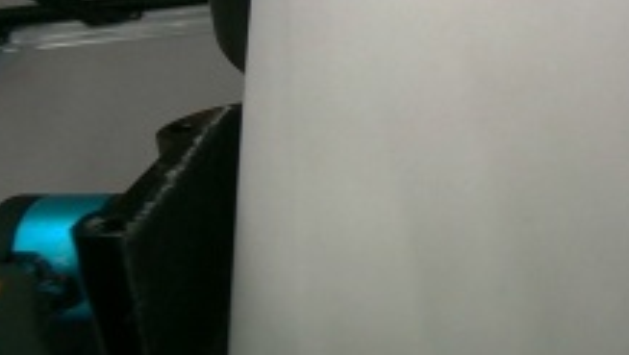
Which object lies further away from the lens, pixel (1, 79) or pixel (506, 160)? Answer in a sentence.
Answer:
Pixel (1, 79) is deeper.
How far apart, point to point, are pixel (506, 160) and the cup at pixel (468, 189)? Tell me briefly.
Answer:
~0.005 m
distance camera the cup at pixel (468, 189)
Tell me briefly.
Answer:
Approximately 0.070 m.
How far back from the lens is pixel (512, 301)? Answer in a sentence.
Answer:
The camera is 0.068 m from pixel (512, 301).
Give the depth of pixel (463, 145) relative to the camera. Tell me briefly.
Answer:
0.070 m from the camera.
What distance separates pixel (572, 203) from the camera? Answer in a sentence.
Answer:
Pixel (572, 203) sits about 0.068 m away.
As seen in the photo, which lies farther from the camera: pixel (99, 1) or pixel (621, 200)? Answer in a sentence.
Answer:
Pixel (99, 1) is deeper.
